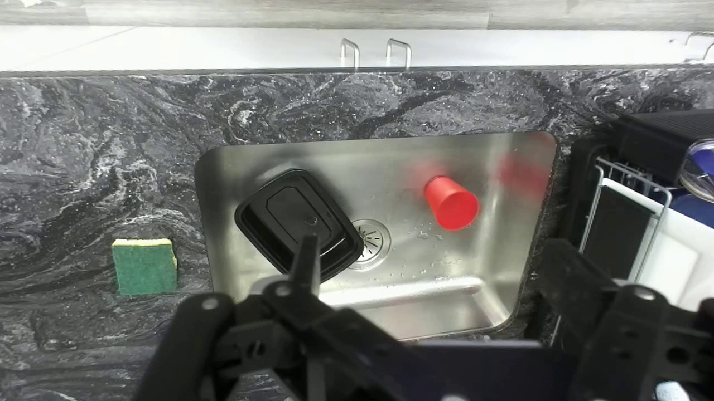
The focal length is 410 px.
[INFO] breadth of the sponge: 77 millimetres
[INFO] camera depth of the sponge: 545 millimetres
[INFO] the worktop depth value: 469 millimetres
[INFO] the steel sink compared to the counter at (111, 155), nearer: the counter
